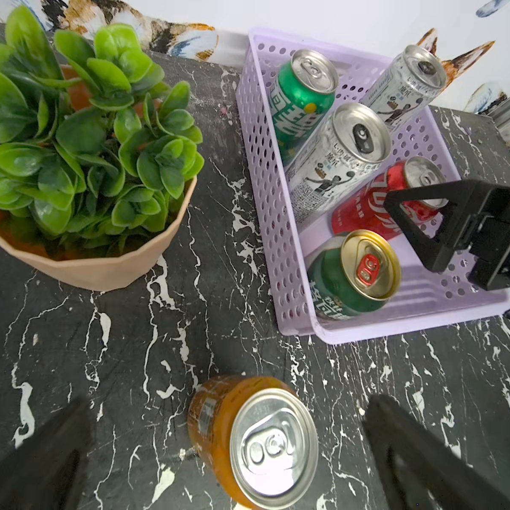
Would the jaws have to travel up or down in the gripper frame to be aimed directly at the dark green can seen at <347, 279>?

down

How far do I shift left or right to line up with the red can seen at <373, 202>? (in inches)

5.8 to the right

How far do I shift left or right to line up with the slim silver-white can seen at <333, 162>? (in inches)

3.1 to the right

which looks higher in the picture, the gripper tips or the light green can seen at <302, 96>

the light green can seen at <302, 96>

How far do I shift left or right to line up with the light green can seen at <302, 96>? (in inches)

2.7 to the right

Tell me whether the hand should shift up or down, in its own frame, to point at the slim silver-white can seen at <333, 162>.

up

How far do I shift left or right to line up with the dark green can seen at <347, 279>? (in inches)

3.3 to the right

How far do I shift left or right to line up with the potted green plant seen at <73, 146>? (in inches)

3.2 to the left

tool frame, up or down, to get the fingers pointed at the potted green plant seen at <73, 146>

up

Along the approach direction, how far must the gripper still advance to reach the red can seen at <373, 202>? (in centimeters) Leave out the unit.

22.5

